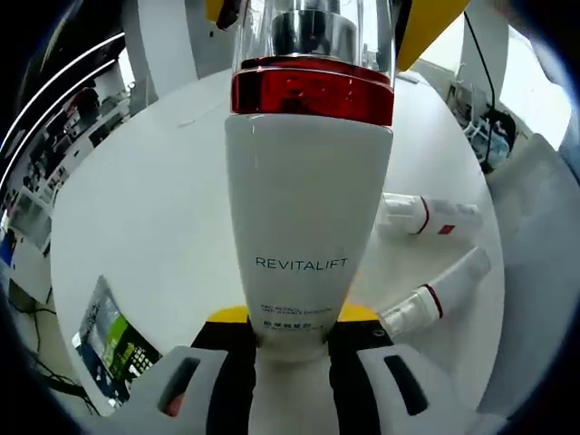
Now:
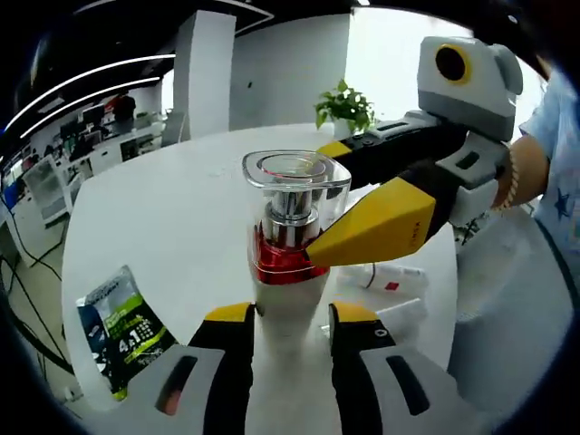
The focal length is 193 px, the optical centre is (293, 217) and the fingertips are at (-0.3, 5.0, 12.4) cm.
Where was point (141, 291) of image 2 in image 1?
[122, 309]
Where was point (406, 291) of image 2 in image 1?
[460, 235]
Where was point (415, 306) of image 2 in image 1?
[480, 258]
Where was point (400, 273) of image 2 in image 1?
[454, 212]
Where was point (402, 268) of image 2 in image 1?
[456, 206]
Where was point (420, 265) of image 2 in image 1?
[470, 200]
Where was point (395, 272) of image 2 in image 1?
[450, 211]
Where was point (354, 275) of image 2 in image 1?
[403, 220]
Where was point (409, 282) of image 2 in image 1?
[464, 223]
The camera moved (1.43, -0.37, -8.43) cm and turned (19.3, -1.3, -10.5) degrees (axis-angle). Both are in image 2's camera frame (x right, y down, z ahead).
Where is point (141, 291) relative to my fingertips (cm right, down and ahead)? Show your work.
Same point in image 1: (122, 309)
Lens distortion: too large to triangulate
Depth by eye ≈ 16.9 cm
Right of the camera ≈ -18.7 cm
Down from the camera ≈ 9.1 cm
Offset = (right, down, depth) − fingertips = (-18.7, 9.1, 16.9) − (-0.3, 5.0, 12.4) = (-18.4, 4.1, 4.5) cm
If I closed now, would that point be between the fingertips? no
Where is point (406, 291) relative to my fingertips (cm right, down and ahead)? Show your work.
Same point in image 1: (460, 235)
Lens distortion: too large to triangulate
Depth by eye ≈ 19.6 cm
Right of the camera ≈ 14.0 cm
Down from the camera ≈ 9.2 cm
Offset = (right, down, depth) − fingertips = (14.0, 9.2, 19.6) − (-0.3, 5.0, 12.4) = (14.3, 4.2, 7.2) cm
If I closed now, would that point be between the fingertips? no
